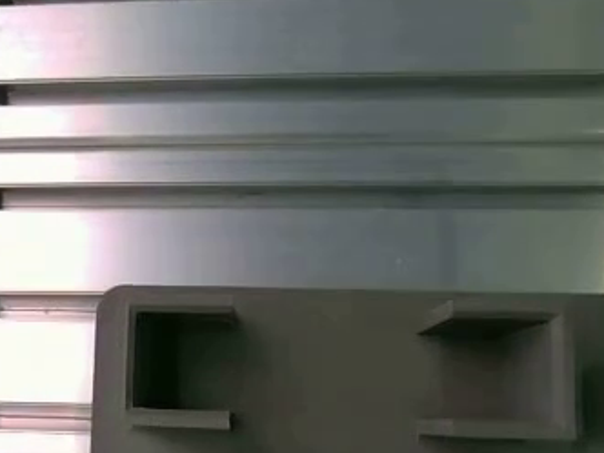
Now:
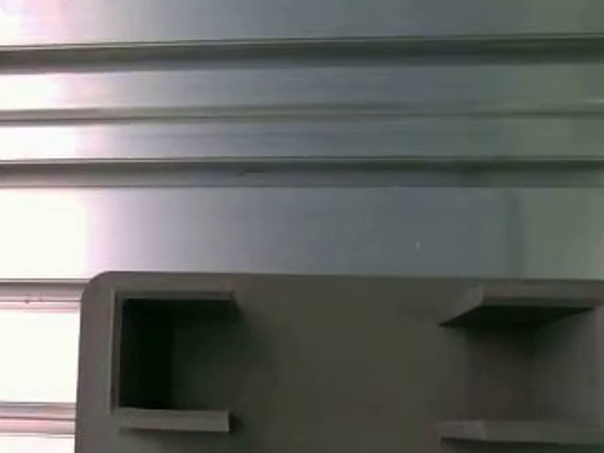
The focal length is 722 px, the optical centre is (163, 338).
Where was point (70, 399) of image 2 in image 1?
[86, 400]
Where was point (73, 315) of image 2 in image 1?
[89, 324]
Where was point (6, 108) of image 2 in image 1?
[27, 135]
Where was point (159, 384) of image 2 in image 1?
[167, 387]
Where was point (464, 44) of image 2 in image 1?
[442, 79]
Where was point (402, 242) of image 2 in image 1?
[386, 259]
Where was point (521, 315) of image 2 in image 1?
[488, 326]
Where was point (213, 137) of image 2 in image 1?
[215, 163]
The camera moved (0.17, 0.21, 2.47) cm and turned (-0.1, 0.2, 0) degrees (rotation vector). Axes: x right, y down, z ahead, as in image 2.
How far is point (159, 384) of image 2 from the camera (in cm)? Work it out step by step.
In image 1: (167, 387)
Lens distortion: small
Without the rotation = (167, 387) rotated by (0.1, -0.2, 0) degrees = (164, 386)
Parallax in x = 164 - 159 = 5 px, too small to triangulate
Estimated depth ≈ 21.7 cm
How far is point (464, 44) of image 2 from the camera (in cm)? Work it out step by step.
In image 1: (442, 79)
Lens distortion: small
Without the rotation = (442, 79) rotated by (0.1, -0.2, 0) degrees = (439, 78)
Parallax in y = 78 - 44 = 34 px
Pixels from centre = 78 - 338 = -260 px
Depth = (focal length * move down - pixels from centre * move ahead) / parallax = (722 * 0.21 - (-260) * 2.47) / 34 = (151.62 - (-642.2)) / 34 = 793.82 / 34 = 23.3 cm
